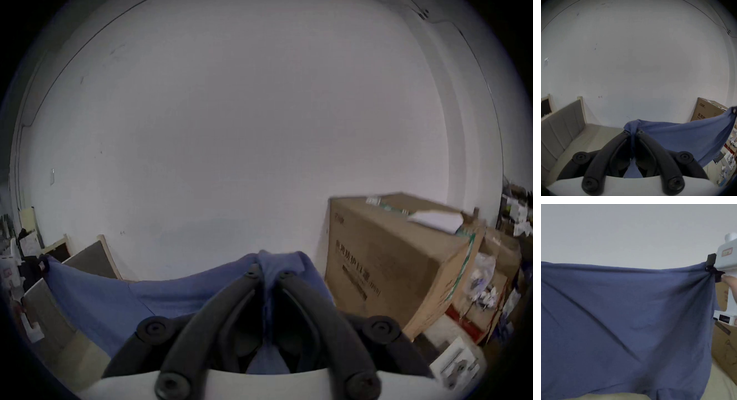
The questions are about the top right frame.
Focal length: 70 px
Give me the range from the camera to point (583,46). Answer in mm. approx. 535 mm
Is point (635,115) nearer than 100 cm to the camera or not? yes
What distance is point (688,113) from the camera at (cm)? approx. 87.0 cm
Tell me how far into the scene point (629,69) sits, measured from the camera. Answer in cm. approx. 67.2 cm
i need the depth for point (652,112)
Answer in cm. approx. 81.4 cm
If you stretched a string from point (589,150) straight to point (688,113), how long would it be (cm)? approx. 123.3 cm
